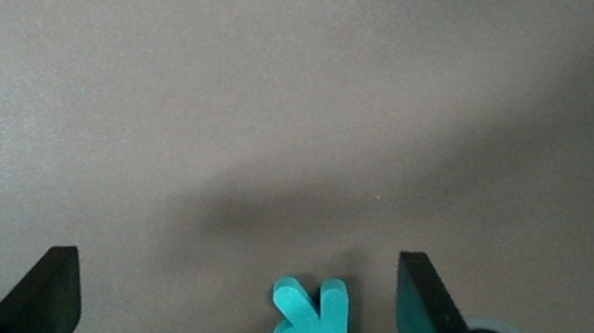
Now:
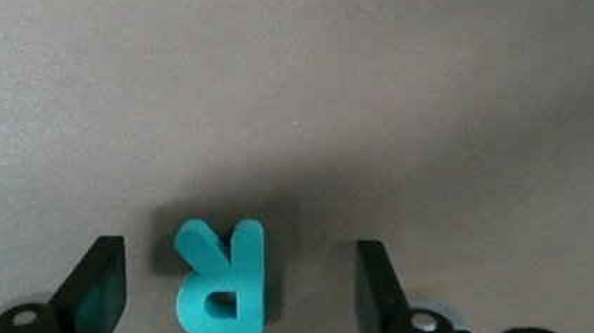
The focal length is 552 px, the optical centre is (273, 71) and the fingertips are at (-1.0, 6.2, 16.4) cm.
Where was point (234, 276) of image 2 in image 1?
[322, 328]
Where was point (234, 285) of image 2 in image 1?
out of view
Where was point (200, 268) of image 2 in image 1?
[294, 321]
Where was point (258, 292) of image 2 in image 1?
out of view
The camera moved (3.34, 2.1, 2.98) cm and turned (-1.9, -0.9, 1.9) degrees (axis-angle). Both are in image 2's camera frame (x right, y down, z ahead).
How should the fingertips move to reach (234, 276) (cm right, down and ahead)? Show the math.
In image 1: (322, 328)
Lens distortion: small
Corrected for the turn = (322, 328) rotated by (1.9, 0.9, -1.9) degrees = (338, 305)
Shift in x = 338 - 234 = 104 px
Pixels from centre = 338 - 273 = 65 px
Depth = (focal length × move right - pixels from centre × move ahead) / shift = (552 × 3.34 - 65 × 2.98) / 104 = (1843.68 - 193.7) / 104 = 1649.98 / 104 = 15.9 cm
Right of the camera = (x - centre x) × depth / focal length = (234 - 273) × 15.9 / 552 = -1.1 cm
Down from the camera = (y - centre y) × depth / focal length = (276 - 71) × 15.9 / 552 = 5.9 cm
From the fingertips = (right, down, depth) - fingertips = (-1.1, 5.9, 15.9) - (-1.0, 6.2, 16.4) = (-0.1, -0.3, -0.5) cm
Between the fingers? yes
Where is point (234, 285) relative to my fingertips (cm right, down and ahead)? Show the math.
In image 1: out of view, so can't triangulate
Depth by eye ≈ 15.6 cm
Right of the camera = (x - centre x) × depth / focal length = (234 - 273) × 15.6 / 552 = -1.1 cm
Down from the camera = (y - centre y) × depth / focal length = (285 - 71) × 15.6 / 552 = 6.0 cm
From the fingertips = (right, down, depth) - fingertips = (-1.1, 6.0, 15.6) - (-1.0, 6.2, 16.4) = (-0.1, -0.2, -0.8) cm
Between the fingers? yes
